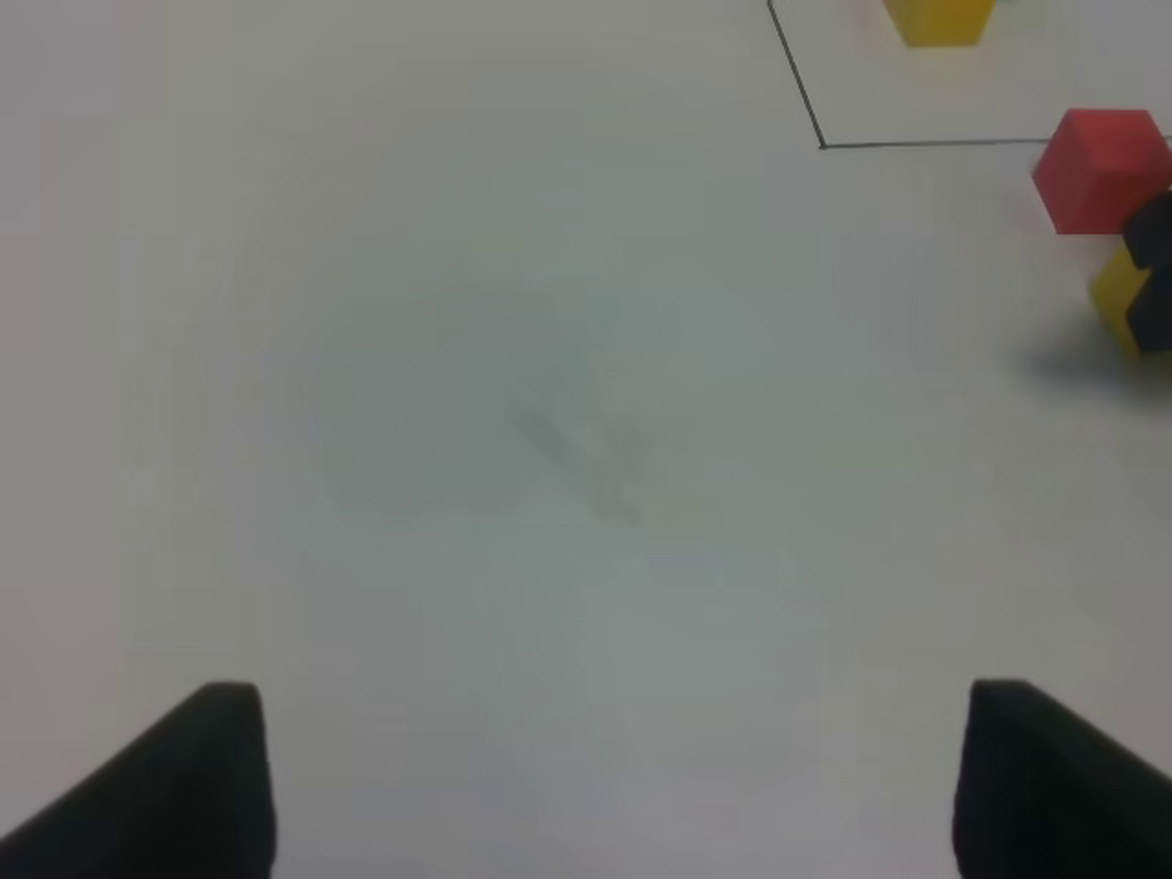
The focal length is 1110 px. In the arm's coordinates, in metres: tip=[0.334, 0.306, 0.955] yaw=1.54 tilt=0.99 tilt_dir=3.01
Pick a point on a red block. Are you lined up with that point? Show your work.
Red block: pixel (1101, 167)
Going straight down, the gripper lands: below the image
Gap right in the image ≈ 0.217 m
Gap up in the image ≈ 0.281 m
Image right, in the arm's axes = (cos(yaw), sin(yaw)) = (cos(1.54), sin(1.54)) = (0.031, 1.000)
Image up, in the arm's axes = (-sin(yaw), cos(yaw)) = (-1.000, 0.031)
Move = gap right · image right + gap up · image up = 0.217 · (0.031, 1.000) + 0.281 · (-1.000, 0.031) = (-0.274, 0.226) m
Target = tip + move = (0.334, 0.306) + (-0.274, 0.226) = (0.060, 0.532) m
Distance to move = √((-0.274)² + 0.226²) = 0.355 m
Lined up (within 0.02 m)? 0.355 ≥ 0.02, so no
